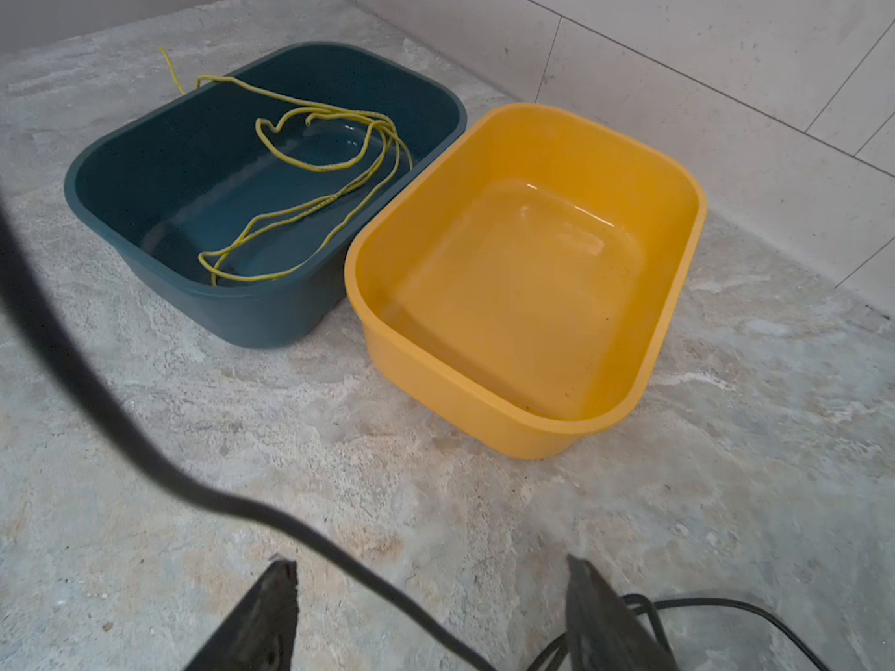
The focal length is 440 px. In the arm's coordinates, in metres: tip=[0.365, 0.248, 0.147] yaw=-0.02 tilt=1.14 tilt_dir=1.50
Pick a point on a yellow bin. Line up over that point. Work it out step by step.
Yellow bin: at (517, 269)
Spot straight below the gripper: (393, 652)
Gap right in the picture: about 0.083 m
Gap up in the picture: about 0.219 m
Picture right, in the arm's axes = (cos(yaw), sin(yaw)) = (cos(-0.02), sin(-0.02)) = (1.000, -0.020)
Picture up, in the arm's axes = (-sin(yaw), cos(yaw)) = (0.020, 1.000)
Move = gap right * picture right + gap up * picture up = 0.083 * (1.000, -0.020) + 0.219 * (0.020, 1.000) = (0.087, 0.217) m
Goal = tip + move = (0.365, 0.248) + (0.087, 0.217) = (0.452, 0.465) m
Distance to move = sqrt(0.087^2 + 0.217^2) = 0.234 m
Lined up already (within 0.02 m)? 0.234 >= 0.02, so no
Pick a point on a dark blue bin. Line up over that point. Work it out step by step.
Dark blue bin: at (171, 183)
Spot straight below the gripper: (393, 652)
Gap right in the picture: about -0.166 m
Gap up in the picture: about 0.252 m
Picture right, in the arm's axes = (cos(yaw), sin(yaw)) = (cos(-0.02), sin(-0.02)) = (1.000, -0.020)
Picture up, in the arm's axes = (-sin(yaw), cos(yaw)) = (0.020, 1.000)
Move = gap right * picture right + gap up * picture up = -0.166 * (1.000, -0.020) + 0.252 * (0.020, 1.000) = (-0.161, 0.255) m
Goal = tip + move = (0.365, 0.248) + (-0.161, 0.255) = (0.204, 0.503) m
Distance to move = sqrt((-0.161)^2 + 0.255^2) = 0.302 m
Lined up already (within 0.02 m)? 0.302 >= 0.02, so no
